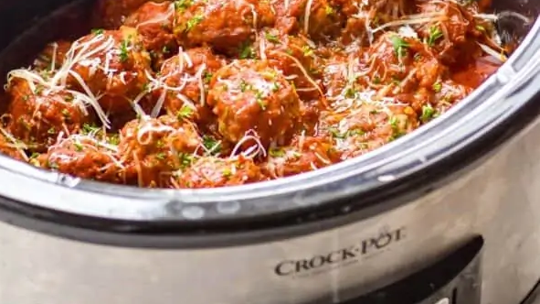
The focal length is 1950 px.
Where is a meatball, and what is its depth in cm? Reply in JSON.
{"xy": [220, 16], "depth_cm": 96.8}
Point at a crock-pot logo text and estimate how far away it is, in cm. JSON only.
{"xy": [341, 254], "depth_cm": 78.3}
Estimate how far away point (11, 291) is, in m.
0.811
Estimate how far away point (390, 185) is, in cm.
76.4
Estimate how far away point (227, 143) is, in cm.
90.6
